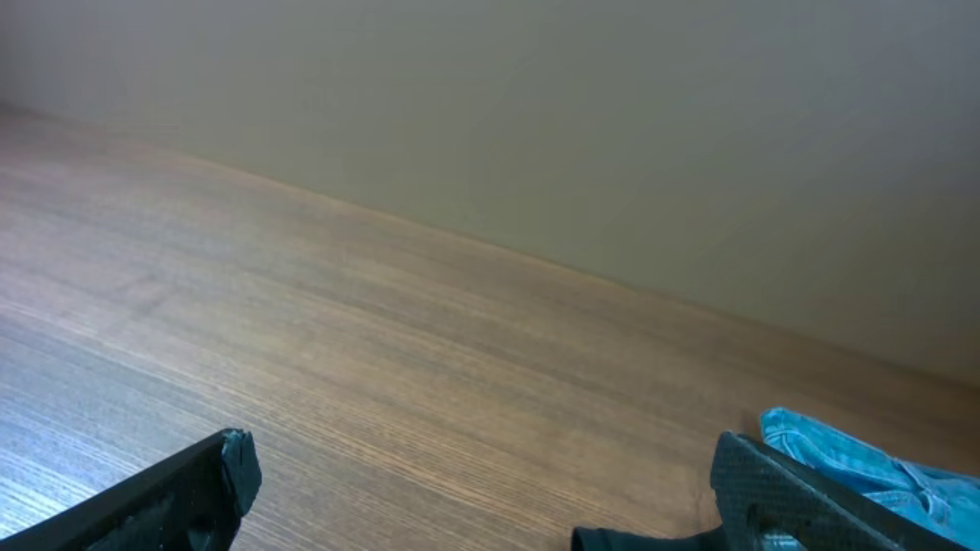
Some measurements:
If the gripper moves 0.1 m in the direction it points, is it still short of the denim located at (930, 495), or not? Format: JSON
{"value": true}
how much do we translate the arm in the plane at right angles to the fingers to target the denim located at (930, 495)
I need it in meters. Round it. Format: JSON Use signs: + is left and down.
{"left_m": -0.29, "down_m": 0.19}
